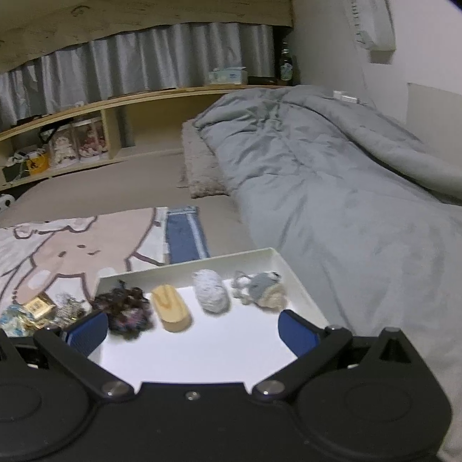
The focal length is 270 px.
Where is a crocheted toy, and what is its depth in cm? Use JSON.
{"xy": [263, 289], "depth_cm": 38.5}
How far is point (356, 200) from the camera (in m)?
0.38
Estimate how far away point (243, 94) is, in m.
0.79
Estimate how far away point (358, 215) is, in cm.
35.3
